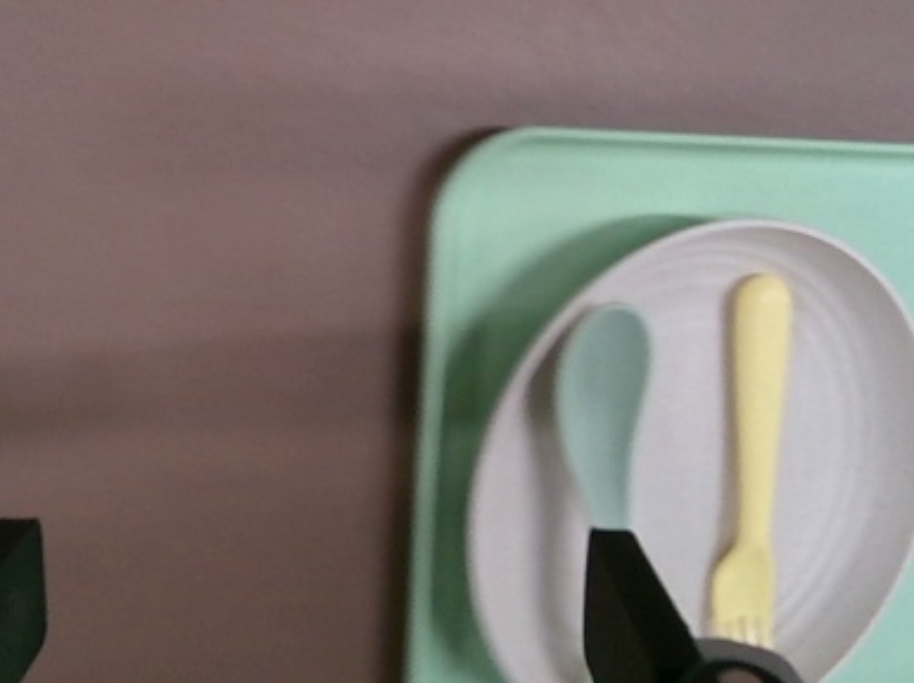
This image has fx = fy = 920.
**Question:** Side offset from my fingertips to the fork? Measure in millimetres.
**Answer:** 149 mm to the right

**Question:** If the gripper moves 82 mm in the direction it points, is it still short of the plate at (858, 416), or not?
**Answer:** yes

**Question:** How far ahead along the tool axis is the fork from the TCP? Measure in millimetres.
**Answer:** 175 mm

**Question:** What lateral offset do the fingertips have to make up to be aligned with the plate? Measure in millimetres.
**Answer:** 202 mm to the right

**Question:** Determine the vertical component, in the gripper camera image, of the fork's offset from the gripper's pointing line. Measure in millimetres.
**Answer:** 89 mm down

